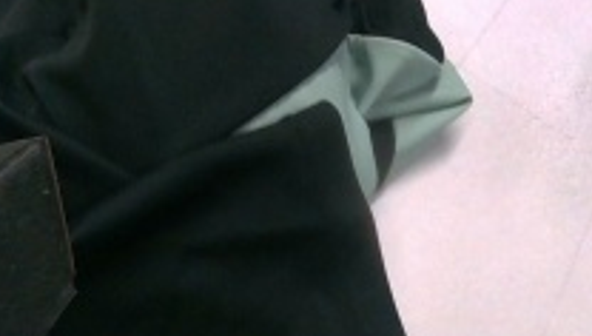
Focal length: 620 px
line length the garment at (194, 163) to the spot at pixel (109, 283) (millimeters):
39
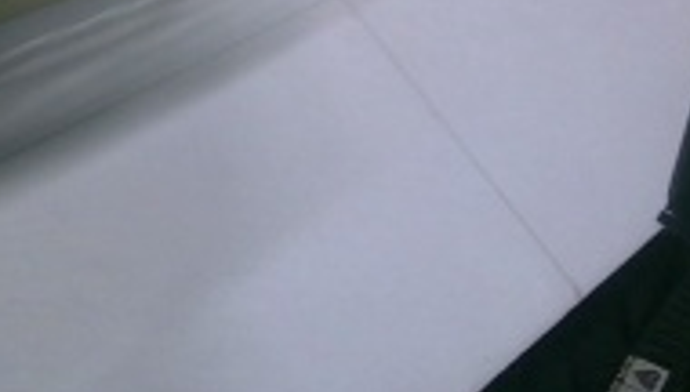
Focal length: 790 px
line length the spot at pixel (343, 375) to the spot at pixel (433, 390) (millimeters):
23
